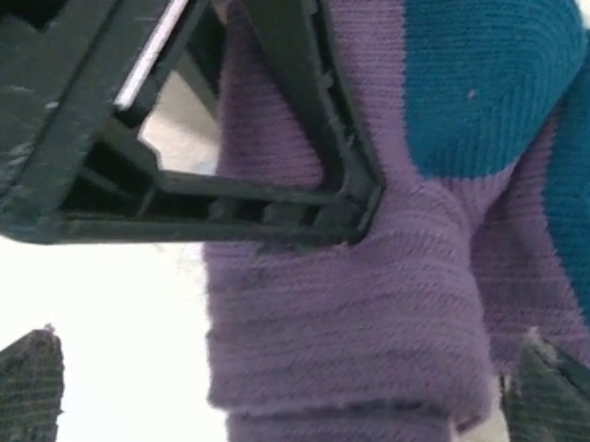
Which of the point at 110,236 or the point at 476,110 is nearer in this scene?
the point at 110,236

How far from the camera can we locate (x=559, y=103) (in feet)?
0.46

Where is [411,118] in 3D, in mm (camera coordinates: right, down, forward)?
(25, -22, 133)

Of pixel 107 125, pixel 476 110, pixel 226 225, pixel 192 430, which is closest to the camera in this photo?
pixel 107 125

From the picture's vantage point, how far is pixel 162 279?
166 mm

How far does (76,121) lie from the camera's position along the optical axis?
0.203ft

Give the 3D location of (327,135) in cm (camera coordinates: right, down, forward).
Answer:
(0.6, -1.6, 11.2)

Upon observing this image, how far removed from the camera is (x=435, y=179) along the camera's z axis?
0.14 meters

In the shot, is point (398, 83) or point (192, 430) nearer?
point (398, 83)

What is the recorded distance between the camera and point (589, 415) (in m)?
0.08

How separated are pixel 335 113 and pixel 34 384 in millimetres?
65

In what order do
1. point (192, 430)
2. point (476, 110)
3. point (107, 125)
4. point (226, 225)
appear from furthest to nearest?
point (192, 430), point (476, 110), point (226, 225), point (107, 125)

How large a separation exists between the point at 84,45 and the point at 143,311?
115 millimetres

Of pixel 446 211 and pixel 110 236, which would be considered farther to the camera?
pixel 446 211

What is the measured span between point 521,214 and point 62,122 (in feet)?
0.36

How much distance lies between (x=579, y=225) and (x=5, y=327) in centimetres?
14.7

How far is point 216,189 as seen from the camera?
0.289ft

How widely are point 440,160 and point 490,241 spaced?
0.03 m

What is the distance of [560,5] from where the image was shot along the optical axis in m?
0.13

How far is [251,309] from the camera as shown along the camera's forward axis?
137mm

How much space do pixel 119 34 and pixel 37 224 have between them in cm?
2.1

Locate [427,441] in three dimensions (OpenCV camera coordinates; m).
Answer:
(0.024, 0.040, 0.120)

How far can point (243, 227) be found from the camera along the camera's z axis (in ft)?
0.32
